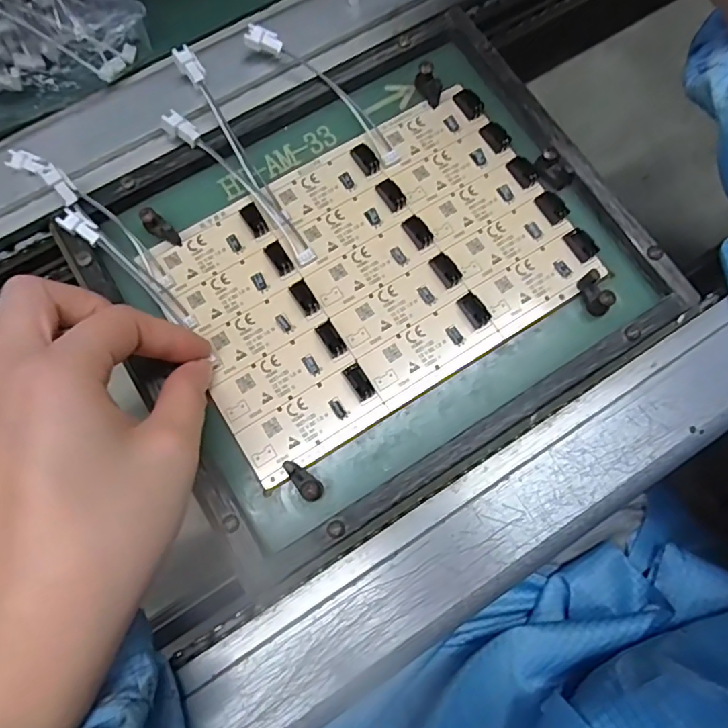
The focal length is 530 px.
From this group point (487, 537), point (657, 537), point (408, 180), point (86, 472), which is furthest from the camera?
point (657, 537)

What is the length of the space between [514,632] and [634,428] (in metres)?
0.192

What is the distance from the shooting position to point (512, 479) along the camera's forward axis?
226mm

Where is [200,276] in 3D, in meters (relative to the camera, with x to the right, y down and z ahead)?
(-0.079, -0.043, 0.256)

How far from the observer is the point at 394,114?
0.279 metres

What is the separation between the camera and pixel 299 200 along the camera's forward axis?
0.266 m

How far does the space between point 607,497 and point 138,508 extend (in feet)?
0.607

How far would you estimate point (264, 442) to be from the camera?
237mm

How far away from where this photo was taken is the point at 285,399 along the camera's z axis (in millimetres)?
243

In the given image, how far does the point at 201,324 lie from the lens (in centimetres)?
24.9

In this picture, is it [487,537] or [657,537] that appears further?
[657,537]

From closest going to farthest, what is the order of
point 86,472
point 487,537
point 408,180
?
1. point 86,472
2. point 487,537
3. point 408,180

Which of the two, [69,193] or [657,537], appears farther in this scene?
[657,537]

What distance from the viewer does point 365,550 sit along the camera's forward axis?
223 millimetres

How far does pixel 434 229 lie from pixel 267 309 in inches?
3.63

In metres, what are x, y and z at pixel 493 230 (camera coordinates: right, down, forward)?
(0.065, -0.067, 0.265)

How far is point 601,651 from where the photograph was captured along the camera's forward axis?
0.341 meters

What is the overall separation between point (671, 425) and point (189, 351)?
21.3cm

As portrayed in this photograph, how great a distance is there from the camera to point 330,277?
0.840 ft

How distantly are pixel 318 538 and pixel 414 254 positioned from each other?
0.140 metres

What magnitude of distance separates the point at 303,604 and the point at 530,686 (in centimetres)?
22.0

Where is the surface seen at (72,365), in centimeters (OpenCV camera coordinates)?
(-9.3, 0.0, 16.9)

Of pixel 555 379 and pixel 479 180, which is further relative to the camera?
pixel 479 180
